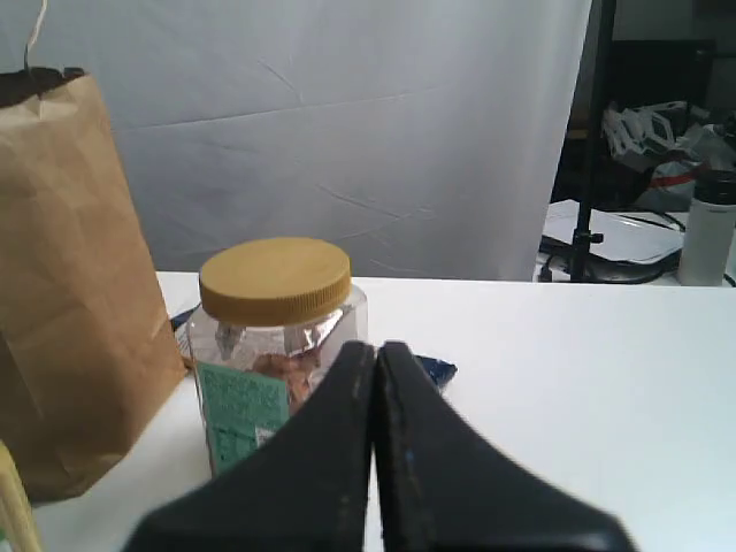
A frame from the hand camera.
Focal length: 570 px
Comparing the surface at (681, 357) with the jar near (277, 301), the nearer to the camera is the jar near (277, 301).
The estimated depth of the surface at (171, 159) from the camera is 39.4 inches.
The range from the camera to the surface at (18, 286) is 11.6 inches.
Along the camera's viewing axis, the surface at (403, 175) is 38.6 inches out.
